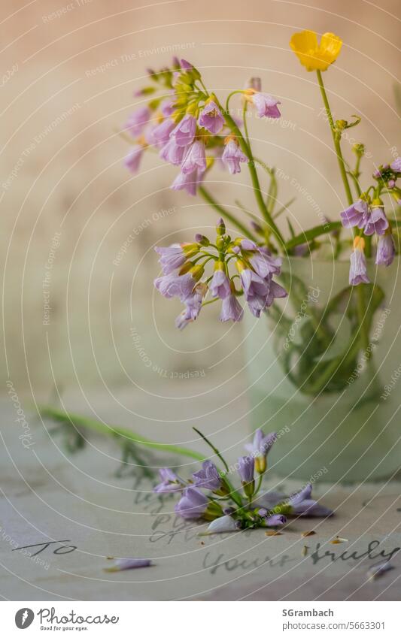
Q1. Determine whether the green stem at pixel [350, 199] is positioned at a distance of less than 800 mm from the camera. True or false?
A1. True.

Q2. What's the distance from my viewpoint to the yellow flower at pixel [316, 49]? I need it in millimetres.
A2. 461 mm.

Q3. Measured from the camera, is pixel [284, 455] farther than the fallen petal at pixel [128, 564]? True or false?
A3. True.

Q4. what depth is pixel [326, 523] at
I need it in millimetres.
A4. 445 mm.

